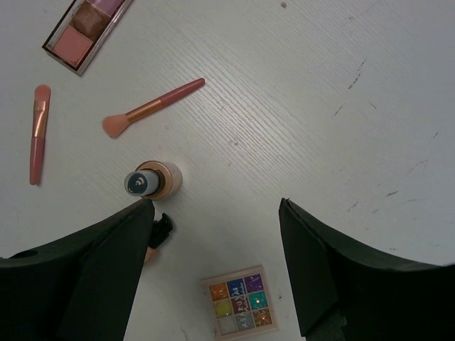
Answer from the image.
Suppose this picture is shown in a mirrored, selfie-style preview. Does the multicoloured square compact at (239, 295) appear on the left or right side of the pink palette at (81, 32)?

left

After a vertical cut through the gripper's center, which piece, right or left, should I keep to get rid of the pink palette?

right

